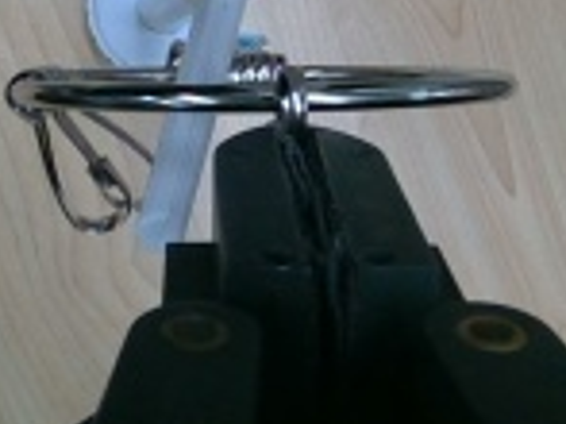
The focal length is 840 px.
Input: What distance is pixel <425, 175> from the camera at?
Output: 0.356 m
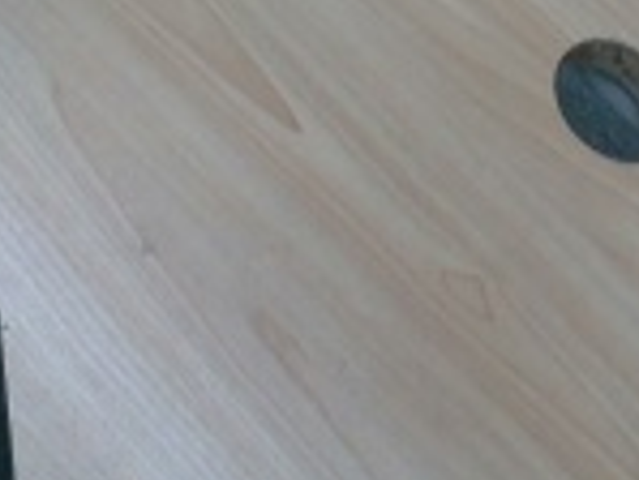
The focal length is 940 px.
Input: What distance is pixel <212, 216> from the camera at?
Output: 0.276 m
